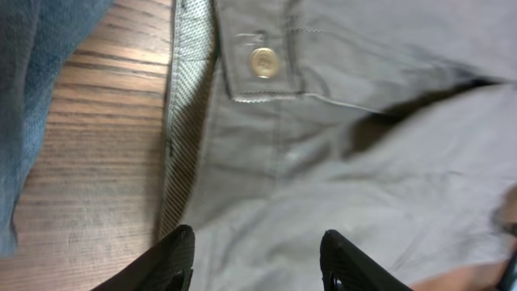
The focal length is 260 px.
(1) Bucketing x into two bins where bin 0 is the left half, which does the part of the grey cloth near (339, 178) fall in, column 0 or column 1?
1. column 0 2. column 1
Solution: 2
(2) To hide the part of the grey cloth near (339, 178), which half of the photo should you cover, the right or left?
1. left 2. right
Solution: 2
